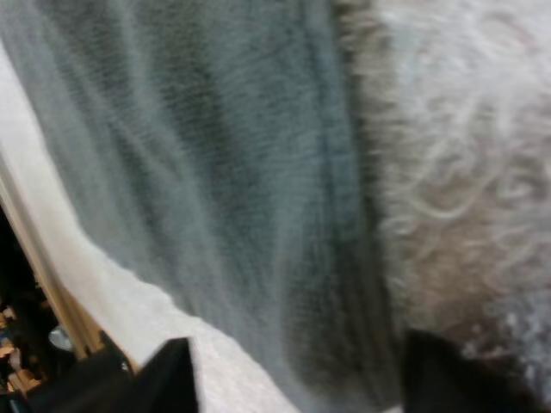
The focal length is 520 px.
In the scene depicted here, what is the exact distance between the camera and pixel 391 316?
0.120 m

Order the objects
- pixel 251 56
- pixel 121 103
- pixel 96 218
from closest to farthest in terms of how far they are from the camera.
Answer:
pixel 251 56 → pixel 121 103 → pixel 96 218

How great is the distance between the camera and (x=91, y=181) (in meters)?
0.261

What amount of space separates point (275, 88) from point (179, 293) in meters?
0.136

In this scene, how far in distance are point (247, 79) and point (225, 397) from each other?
17.9 cm

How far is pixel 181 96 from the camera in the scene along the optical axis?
0.145 metres

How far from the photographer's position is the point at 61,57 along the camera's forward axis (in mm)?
217

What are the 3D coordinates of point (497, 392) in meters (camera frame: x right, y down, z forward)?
(0.037, 0.031, 0.091)

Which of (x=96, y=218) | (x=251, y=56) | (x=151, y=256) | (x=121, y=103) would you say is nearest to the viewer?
(x=251, y=56)

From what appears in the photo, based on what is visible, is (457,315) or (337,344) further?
(337,344)

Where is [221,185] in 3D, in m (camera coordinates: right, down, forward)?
(-0.017, -0.008, 0.149)

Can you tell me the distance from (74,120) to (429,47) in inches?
7.79

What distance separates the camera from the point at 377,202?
0.351 feet

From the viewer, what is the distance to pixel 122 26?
6.21 inches

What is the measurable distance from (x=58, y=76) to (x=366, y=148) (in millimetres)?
177

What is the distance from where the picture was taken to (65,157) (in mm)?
289

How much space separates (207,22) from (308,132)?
37mm

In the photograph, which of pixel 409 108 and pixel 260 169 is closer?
pixel 409 108

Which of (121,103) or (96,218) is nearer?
(121,103)

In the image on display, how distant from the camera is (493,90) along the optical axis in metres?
0.076

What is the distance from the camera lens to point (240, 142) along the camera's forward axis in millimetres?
131

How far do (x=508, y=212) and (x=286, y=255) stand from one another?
61 millimetres

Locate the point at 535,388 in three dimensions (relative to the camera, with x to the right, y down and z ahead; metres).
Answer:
(0.046, 0.031, 0.095)
